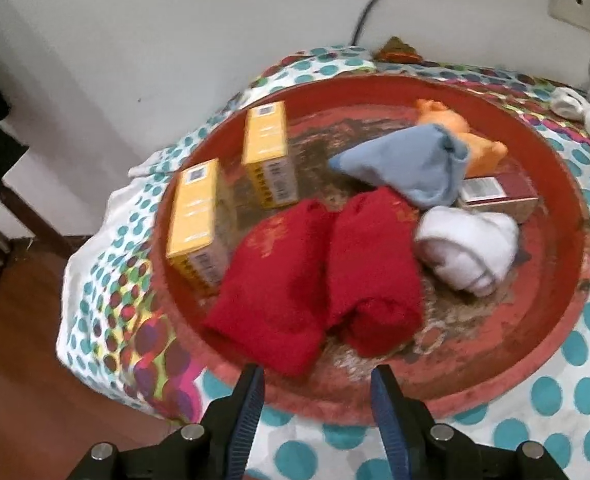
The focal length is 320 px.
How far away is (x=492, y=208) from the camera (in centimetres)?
17.8

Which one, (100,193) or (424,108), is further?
(100,193)

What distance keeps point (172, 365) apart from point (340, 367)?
0.11 meters

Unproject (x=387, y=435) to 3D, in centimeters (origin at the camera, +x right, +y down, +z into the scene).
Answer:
(2.8, 6.0, 8.1)

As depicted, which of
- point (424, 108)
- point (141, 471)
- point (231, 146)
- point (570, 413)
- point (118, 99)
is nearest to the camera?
point (141, 471)

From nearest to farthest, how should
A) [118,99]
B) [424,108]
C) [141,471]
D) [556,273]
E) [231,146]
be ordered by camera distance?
[141,471], [556,273], [424,108], [231,146], [118,99]

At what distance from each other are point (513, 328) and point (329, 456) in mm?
132

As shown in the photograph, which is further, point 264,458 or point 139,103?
point 139,103

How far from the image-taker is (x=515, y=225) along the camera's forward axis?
146 millimetres

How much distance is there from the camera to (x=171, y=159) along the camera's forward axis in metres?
0.59

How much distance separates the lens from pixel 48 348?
1.06m

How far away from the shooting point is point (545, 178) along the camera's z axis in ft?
0.65

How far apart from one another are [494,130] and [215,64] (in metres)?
0.45

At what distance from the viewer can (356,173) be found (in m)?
0.21

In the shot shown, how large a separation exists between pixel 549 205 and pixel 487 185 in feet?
0.24

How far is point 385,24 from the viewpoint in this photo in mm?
366

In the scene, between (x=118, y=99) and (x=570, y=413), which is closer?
(x=570, y=413)

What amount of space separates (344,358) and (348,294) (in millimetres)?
47

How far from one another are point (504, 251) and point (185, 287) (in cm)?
20.0

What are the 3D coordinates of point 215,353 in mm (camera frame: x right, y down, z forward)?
(-41, 57, 149)

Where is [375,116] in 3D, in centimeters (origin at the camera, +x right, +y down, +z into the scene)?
(8.2, -13.3, 30.7)

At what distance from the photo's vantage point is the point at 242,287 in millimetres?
181

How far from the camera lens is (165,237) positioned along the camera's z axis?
0.715 ft
